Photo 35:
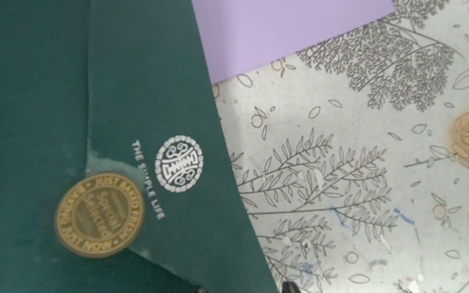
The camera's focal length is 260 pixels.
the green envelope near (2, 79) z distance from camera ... 7cm
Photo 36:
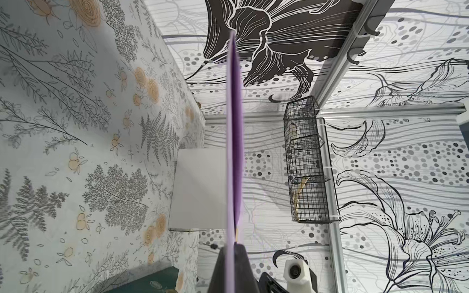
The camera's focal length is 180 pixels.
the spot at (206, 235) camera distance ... 67cm
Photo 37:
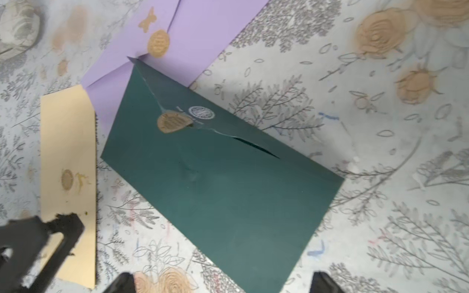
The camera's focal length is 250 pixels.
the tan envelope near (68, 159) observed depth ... 30cm
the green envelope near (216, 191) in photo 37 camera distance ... 21cm
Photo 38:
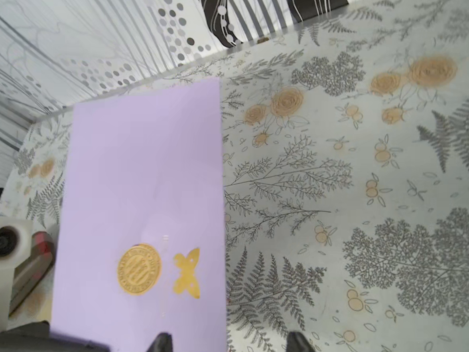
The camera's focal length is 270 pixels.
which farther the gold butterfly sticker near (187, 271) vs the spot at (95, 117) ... The spot at (95, 117)
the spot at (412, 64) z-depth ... 29cm
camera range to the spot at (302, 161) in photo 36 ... 68cm
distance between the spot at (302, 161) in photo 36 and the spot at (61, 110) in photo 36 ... 66cm
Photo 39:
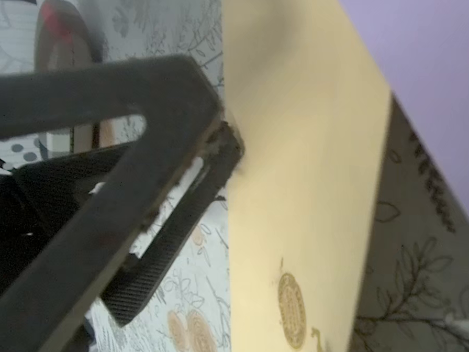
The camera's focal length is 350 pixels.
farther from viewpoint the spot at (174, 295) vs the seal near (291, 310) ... The spot at (174, 295)
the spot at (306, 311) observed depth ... 12cm
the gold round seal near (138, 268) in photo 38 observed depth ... 15cm
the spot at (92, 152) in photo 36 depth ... 21cm
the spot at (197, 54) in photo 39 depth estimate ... 17cm
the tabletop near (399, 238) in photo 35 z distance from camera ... 13cm
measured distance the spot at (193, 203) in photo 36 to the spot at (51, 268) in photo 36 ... 26cm
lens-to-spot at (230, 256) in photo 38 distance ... 28cm
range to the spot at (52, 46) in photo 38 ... 48cm
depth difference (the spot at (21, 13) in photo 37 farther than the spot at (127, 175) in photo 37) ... 5cm
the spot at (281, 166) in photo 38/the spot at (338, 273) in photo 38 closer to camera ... The spot at (338, 273) in photo 38
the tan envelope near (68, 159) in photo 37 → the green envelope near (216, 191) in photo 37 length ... 21cm
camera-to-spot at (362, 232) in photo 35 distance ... 13cm
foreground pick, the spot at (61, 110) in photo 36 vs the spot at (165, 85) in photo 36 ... The spot at (61, 110) in photo 36
